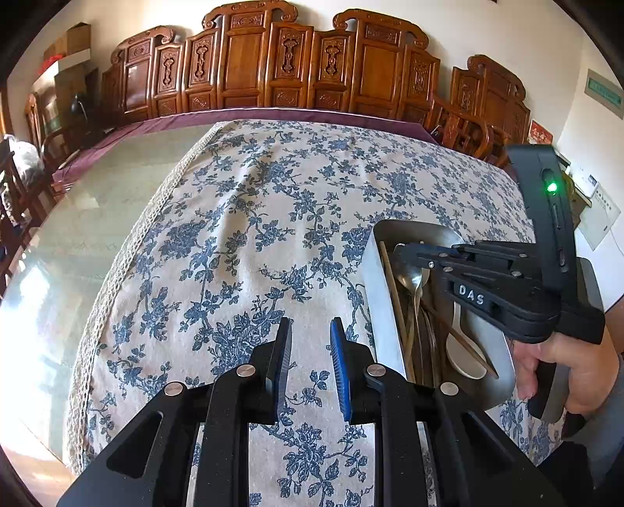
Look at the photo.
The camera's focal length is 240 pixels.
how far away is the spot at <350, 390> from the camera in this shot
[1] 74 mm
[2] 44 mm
[1]
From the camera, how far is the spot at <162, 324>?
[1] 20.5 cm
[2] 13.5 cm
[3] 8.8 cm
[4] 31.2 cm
[1]
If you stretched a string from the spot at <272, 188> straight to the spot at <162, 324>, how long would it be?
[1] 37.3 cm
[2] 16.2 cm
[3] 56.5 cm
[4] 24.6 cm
[4]
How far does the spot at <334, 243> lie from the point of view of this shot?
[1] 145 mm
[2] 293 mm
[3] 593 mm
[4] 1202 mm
[2]
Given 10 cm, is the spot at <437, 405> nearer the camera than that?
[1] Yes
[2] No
[1]
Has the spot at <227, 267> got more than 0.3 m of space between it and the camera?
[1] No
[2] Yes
[1]
